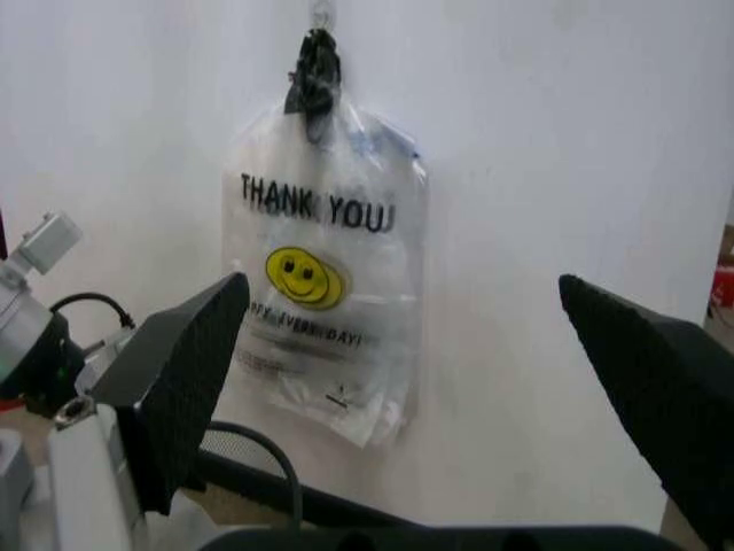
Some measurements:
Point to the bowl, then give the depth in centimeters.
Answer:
I don't see any bowl in this image.
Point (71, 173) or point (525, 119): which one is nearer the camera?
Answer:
point (525, 119)
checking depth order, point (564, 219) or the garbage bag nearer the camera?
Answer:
point (564, 219)
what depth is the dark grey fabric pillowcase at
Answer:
I can't see the dark grey fabric pillowcase here.
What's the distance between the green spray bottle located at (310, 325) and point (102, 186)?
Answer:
I can't spot any green spray bottle.
